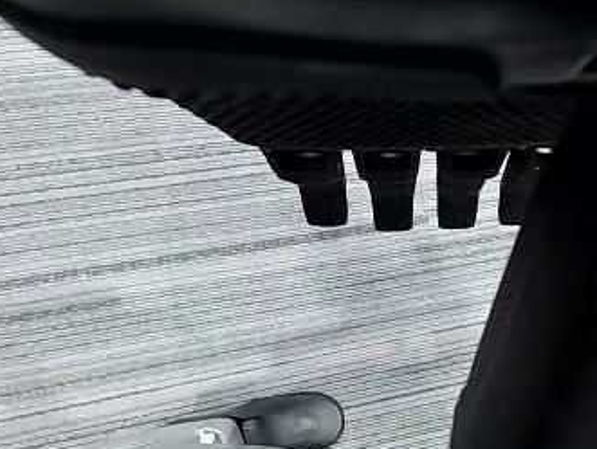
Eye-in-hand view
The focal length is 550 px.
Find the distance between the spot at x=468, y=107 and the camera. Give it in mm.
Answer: The depth is 66 millimetres.
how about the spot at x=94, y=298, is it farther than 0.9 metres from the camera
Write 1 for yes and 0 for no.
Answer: 0
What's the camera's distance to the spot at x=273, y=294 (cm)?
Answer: The depth is 60.8 centimetres.
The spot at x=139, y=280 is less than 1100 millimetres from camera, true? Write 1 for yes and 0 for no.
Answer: 1
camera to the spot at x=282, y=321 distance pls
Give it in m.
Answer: Close to 0.602 metres.
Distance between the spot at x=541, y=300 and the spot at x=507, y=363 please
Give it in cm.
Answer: Looks like 0.9 centimetres.
